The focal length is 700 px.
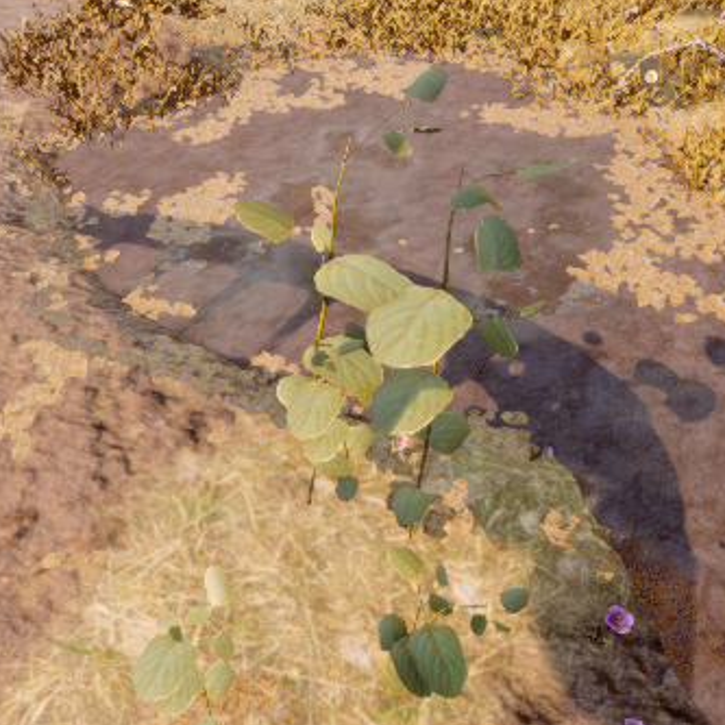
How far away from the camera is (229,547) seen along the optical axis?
489 centimetres

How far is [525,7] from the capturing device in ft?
42.2

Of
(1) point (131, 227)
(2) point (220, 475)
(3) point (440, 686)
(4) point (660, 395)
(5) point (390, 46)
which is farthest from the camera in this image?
(5) point (390, 46)

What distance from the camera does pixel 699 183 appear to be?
9.00 metres

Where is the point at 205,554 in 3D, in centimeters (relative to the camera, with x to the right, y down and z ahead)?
(-113, 137, 482)

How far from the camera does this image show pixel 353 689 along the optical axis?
4.28 m

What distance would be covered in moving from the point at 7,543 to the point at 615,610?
4181mm

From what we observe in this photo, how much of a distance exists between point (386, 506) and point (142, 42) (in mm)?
9402

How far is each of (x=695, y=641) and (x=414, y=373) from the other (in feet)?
9.34

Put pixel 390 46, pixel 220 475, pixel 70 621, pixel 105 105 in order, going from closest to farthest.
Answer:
pixel 70 621 → pixel 220 475 → pixel 105 105 → pixel 390 46

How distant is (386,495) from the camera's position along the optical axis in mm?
5460

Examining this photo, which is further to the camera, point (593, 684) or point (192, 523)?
point (192, 523)

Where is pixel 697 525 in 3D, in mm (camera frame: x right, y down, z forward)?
(2591, 1290, 5477)

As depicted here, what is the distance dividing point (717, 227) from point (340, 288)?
6.72m

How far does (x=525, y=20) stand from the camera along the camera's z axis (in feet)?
42.2

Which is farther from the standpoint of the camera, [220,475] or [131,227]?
[131,227]

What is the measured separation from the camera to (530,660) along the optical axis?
4538 millimetres

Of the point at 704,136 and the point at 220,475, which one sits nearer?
the point at 220,475

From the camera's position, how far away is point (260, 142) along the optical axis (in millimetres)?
10289

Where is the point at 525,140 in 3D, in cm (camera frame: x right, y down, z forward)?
(228, -310, 1025)

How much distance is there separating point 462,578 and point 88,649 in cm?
258

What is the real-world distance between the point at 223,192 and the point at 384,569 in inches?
236

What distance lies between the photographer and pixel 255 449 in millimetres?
5638
